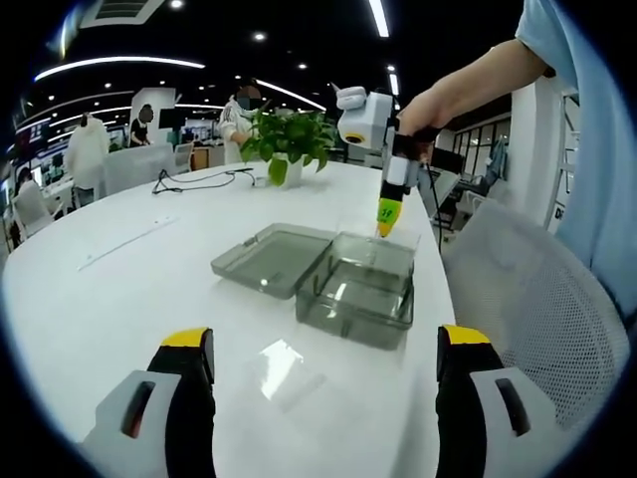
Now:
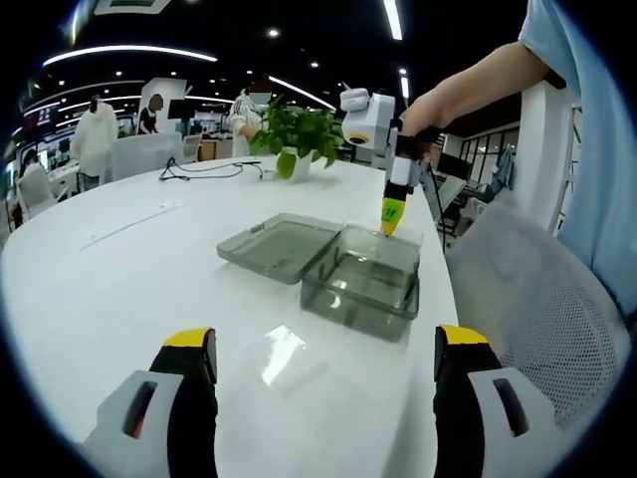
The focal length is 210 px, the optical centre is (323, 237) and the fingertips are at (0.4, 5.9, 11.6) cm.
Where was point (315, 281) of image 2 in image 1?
[308, 295]
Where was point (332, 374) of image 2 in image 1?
[331, 386]
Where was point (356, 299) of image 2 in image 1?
[351, 310]
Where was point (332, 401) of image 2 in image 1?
[331, 412]
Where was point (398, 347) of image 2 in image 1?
[395, 355]
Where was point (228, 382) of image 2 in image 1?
[229, 398]
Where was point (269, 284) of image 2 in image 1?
[263, 299]
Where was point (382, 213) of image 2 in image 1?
[378, 214]
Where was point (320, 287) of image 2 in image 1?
[315, 300]
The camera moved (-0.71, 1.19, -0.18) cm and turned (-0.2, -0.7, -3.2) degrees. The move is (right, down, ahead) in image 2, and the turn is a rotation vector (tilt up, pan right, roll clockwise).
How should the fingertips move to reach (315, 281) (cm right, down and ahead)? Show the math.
In image 1: (308, 295)
Lens distortion: too large to triangulate
Estimated depth ≈ 19.1 cm
Right of the camera = (x − centre x) × depth / focal length = (315 − 323) × 19.1 / 210 = -0.7 cm
Down from the camera = (y − centre y) × depth / focal length = (281 − 237) × 19.1 / 210 = 4.0 cm
Offset = (right, down, depth) − fingertips = (-0.7, 4.0, 19.1) − (0.4, 5.9, 11.6) = (-1.1, -1.9, 7.5) cm
Would the fingertips close on that exact spot? no
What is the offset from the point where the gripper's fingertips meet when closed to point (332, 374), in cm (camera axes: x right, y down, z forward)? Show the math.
In image 1: (331, 386)
Lens distortion: too large to triangulate
Estimated depth ≈ 14.9 cm
Right of the camera ≈ 0.8 cm
Down from the camera ≈ 11.5 cm
Offset = (right, down, depth) − fingertips = (0.8, 11.5, 14.9) − (0.4, 5.9, 11.6) = (0.4, 5.6, 3.3) cm
Would the fingertips close on that exact spot? no
